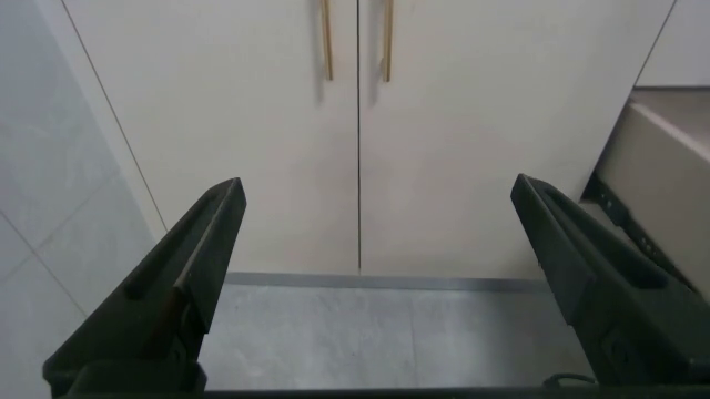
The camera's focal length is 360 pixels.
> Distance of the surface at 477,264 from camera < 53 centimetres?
nope
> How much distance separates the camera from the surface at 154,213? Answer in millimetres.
707
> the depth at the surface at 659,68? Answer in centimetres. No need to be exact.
50
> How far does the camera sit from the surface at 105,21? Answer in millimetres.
494
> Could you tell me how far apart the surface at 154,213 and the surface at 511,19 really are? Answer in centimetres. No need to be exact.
69
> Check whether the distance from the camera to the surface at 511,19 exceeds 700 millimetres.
nope
